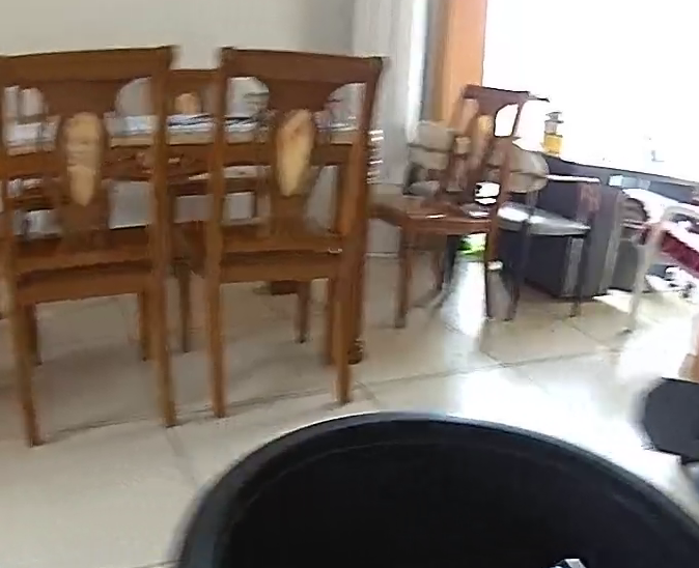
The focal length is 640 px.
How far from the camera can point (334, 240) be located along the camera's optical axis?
190.3cm

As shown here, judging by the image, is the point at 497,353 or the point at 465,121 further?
the point at 465,121

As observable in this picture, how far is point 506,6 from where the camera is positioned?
3.75 meters

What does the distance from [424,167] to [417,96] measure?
0.50 meters

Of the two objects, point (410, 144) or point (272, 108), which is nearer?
point (272, 108)

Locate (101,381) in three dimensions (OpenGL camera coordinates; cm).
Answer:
(-79.2, -29.9, -192.0)

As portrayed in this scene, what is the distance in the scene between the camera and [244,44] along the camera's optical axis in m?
3.42

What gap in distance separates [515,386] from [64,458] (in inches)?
60.19

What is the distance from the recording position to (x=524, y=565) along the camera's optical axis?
1.258 ft

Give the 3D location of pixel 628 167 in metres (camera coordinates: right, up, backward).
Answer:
(1.546, 0.692, -3.286)

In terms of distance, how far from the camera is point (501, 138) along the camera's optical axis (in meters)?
2.70

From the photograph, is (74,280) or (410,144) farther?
(410,144)

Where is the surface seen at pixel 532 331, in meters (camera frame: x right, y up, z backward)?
(0.816, -0.190, -2.770)

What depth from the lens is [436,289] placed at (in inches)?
123.73

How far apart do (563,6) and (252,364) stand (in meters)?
3.34

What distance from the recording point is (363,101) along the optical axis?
166.7cm

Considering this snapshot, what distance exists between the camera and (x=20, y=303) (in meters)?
1.50

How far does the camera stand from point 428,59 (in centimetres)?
369.7

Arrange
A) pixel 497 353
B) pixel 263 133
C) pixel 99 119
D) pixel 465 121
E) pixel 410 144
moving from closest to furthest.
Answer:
pixel 99 119 → pixel 263 133 → pixel 497 353 → pixel 465 121 → pixel 410 144

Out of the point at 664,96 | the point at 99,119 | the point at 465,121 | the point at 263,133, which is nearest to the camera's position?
the point at 99,119

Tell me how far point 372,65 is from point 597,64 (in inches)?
126.31

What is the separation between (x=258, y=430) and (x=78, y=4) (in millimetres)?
2557

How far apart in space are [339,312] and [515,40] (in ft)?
9.04
